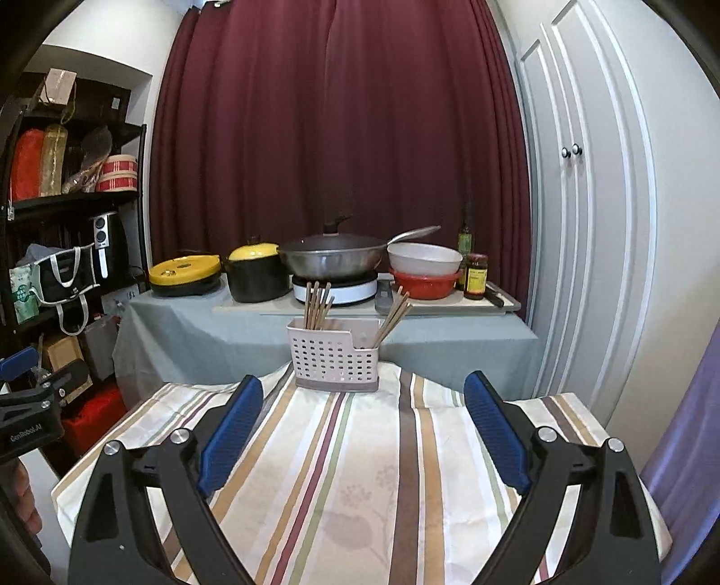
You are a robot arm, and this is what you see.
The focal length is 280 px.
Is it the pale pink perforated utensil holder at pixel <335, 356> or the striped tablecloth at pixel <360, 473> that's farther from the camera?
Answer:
the pale pink perforated utensil holder
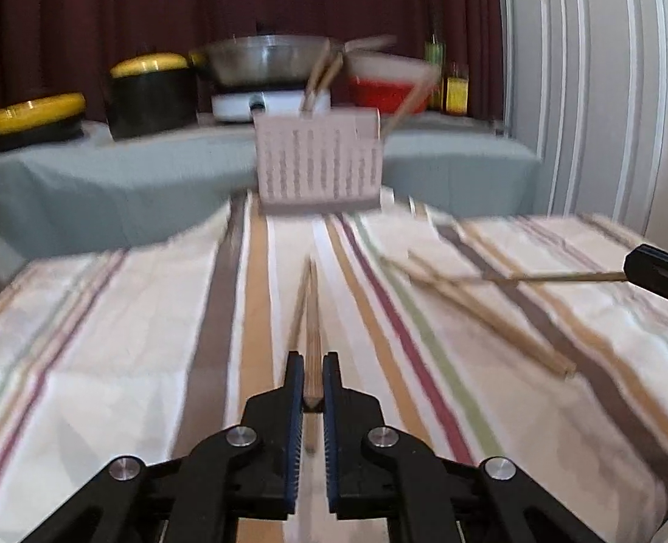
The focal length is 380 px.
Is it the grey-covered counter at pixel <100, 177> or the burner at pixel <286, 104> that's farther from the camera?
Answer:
the burner
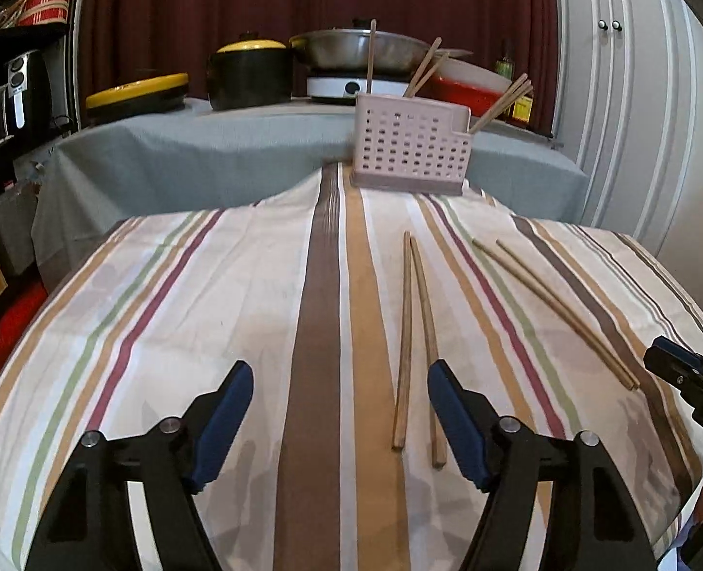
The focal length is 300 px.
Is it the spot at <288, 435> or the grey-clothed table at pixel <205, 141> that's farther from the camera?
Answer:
the grey-clothed table at pixel <205, 141>
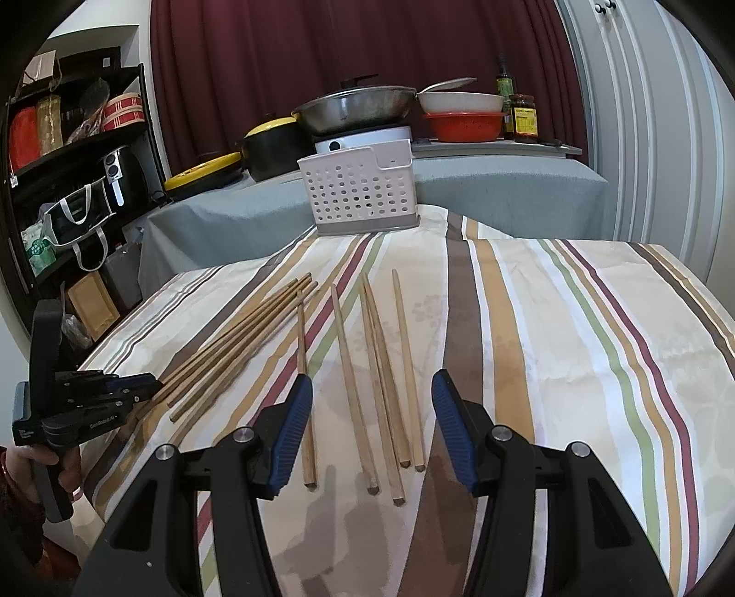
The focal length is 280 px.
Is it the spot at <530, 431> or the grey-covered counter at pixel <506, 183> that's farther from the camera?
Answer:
the grey-covered counter at pixel <506, 183>
